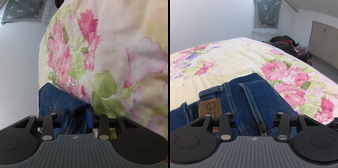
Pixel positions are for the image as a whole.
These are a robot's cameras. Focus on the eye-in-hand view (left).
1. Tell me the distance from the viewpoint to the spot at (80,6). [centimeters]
14.7 centimeters
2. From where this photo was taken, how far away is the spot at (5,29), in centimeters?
136.7 centimeters
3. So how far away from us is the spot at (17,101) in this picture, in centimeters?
172.8 centimeters
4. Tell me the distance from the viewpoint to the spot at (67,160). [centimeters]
3.7 centimeters
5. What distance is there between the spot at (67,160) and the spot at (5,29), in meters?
2.521 meters
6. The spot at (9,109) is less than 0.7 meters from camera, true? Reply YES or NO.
NO
